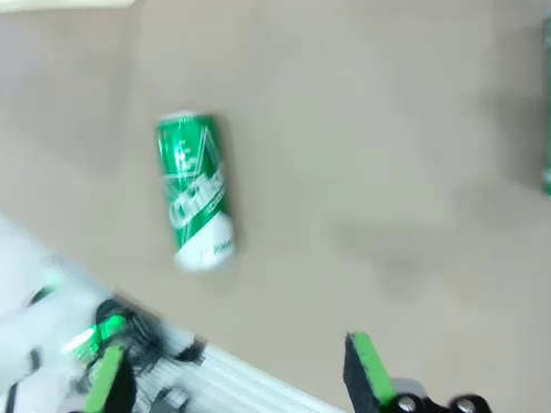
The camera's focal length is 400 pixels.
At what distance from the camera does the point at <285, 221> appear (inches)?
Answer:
The camera is 13.6 in from the point at <285, 221>.
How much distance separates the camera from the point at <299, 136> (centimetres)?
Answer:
Approximately 32.3 cm.
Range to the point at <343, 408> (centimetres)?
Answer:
About 36.1 cm.
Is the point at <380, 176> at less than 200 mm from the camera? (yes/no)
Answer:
No
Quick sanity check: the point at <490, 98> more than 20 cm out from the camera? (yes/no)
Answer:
Yes
